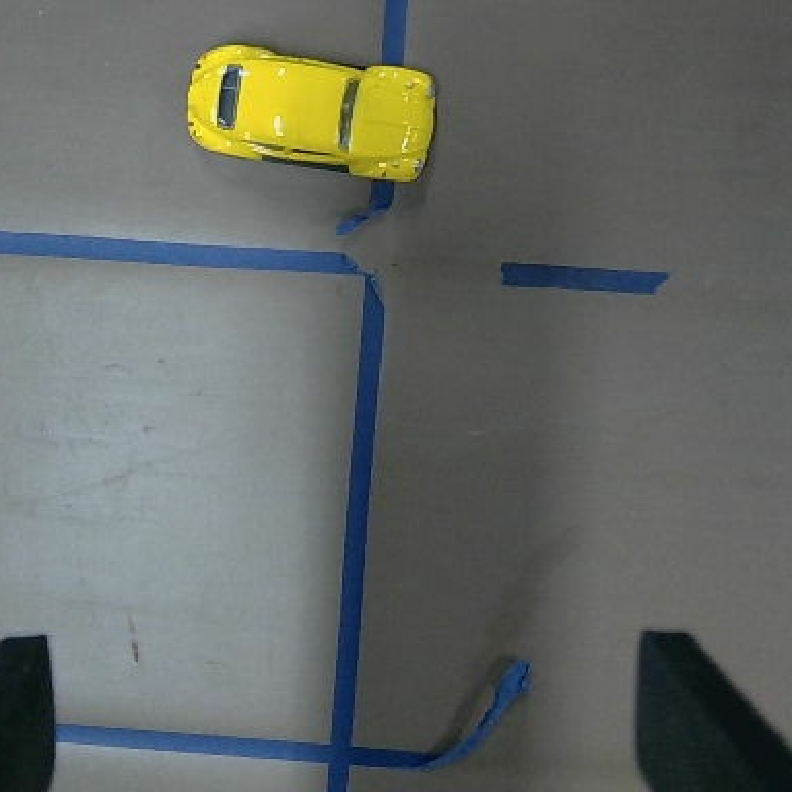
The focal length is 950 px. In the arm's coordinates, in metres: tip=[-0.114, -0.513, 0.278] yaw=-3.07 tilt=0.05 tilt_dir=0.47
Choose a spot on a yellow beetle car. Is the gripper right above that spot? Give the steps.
Yellow beetle car: at (258, 102)
Going straight down, the gripper lands at: (330, 349)
Offset right in the picture ≈ -0.029 m
Offset up in the picture ≈ 0.110 m
Picture right, in the arm's axes = (cos(yaw), sin(yaw)) = (cos(-3.07), sin(-3.07)) = (-0.997, -0.072)
Picture up, in the arm's axes = (-sin(yaw), cos(yaw)) = (0.072, -0.997)
Move = offset right × picture right + offset up × picture up = -0.029 × (-0.997, -0.072) + 0.110 × (0.072, -0.997) = (0.037, -0.108) m
New position = tip + move = (-0.114, -0.513) + (0.037, -0.108) = (-0.077, -0.621) m
Distance to move = √(0.037² + (-0.108)²) = 0.114 m
Lined up (within 0.02 m)? 0.114 ≥ 0.02, so no
